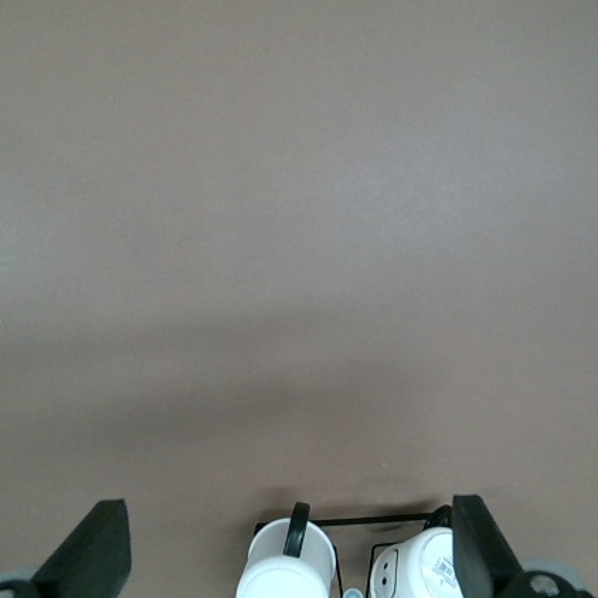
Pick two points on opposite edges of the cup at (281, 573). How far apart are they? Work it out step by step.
Real size ~ 8.2 cm
Endpoints: (245, 567), (330, 582)
Apparent size = sqrt((330 - 245)**2 + (582 - 567)**2) = 86 px
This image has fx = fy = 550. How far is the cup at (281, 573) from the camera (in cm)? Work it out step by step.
Depth = focal length * real size / apparent size = 550 * 8.2 / 86 = 52.4 cm
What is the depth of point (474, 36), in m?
0.58
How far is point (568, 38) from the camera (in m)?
0.57
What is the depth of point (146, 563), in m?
0.66
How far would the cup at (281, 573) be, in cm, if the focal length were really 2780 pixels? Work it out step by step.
Depth = focal length * real size / apparent size = 2780 * 8.2 / 86 = 265.1 cm
